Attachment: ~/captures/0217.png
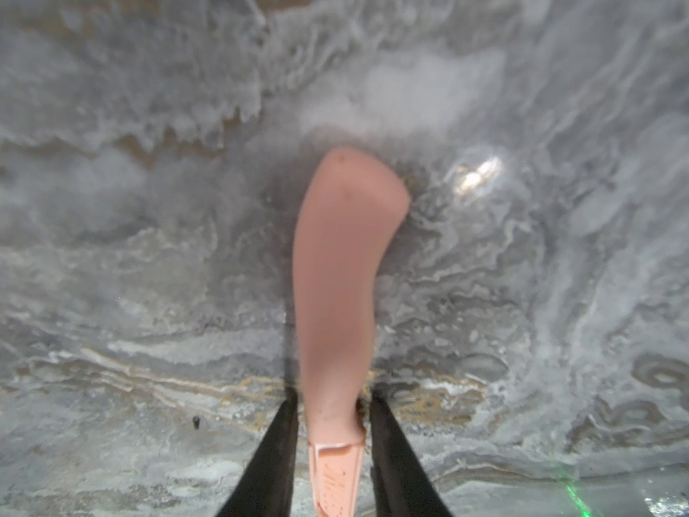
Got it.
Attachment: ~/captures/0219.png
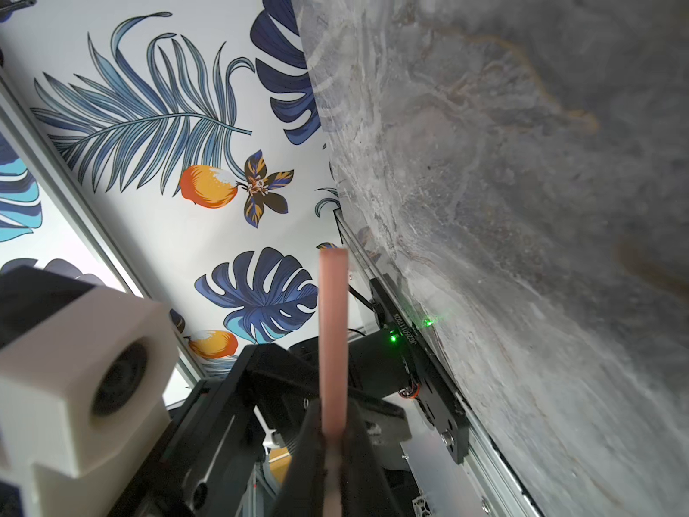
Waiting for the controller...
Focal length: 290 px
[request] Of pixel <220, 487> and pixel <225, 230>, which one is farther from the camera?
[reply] pixel <225, 230>
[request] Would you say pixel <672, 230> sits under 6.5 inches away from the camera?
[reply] yes
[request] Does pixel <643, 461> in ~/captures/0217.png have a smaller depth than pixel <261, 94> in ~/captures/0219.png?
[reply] yes
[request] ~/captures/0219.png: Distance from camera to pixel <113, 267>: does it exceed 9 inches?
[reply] yes
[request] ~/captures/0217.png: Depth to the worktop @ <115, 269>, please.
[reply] 2.6 inches
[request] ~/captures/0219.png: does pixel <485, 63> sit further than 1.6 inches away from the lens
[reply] yes
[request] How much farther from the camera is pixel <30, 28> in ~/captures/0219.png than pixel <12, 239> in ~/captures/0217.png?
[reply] 10.9 inches
